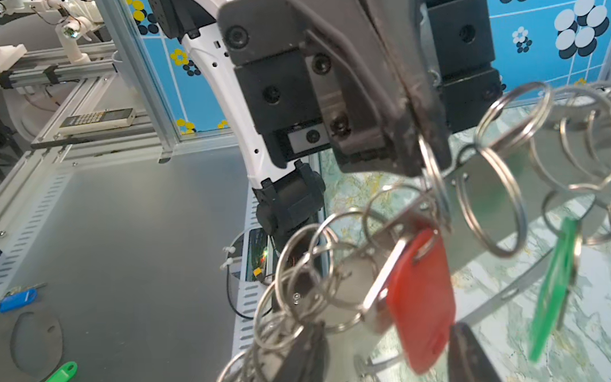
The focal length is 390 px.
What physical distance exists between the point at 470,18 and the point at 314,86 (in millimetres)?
68

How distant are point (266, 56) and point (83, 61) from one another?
3.922ft

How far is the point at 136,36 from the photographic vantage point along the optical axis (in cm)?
73.3

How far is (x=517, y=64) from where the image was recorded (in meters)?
0.778

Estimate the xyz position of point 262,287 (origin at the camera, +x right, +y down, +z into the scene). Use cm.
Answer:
(-5.3, 12.4, 60.1)

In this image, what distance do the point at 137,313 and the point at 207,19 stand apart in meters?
0.391

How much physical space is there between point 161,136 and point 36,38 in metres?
0.734

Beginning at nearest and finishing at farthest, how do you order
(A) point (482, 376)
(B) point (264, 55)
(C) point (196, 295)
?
(A) point (482, 376), (B) point (264, 55), (C) point (196, 295)

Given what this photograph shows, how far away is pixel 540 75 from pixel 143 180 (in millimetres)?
871

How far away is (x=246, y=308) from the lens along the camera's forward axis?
1.928 ft

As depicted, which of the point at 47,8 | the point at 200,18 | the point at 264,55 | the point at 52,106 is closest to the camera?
the point at 264,55

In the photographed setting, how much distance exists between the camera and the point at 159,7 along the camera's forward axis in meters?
0.437

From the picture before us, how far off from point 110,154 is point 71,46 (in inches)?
17.08

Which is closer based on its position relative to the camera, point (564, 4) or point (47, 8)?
point (564, 4)

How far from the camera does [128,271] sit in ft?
2.195

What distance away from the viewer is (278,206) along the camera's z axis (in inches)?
20.16

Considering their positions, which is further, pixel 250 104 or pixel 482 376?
pixel 250 104

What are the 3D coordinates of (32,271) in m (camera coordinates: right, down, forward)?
(-0.395, 0.102, 0.703)

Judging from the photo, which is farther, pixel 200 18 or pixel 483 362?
pixel 200 18

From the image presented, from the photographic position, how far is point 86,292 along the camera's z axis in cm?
65.8

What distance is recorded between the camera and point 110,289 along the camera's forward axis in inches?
25.65

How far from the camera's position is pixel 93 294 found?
2.144 ft

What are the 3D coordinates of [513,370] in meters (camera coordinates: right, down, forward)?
(0.248, 0.200, 0.457)
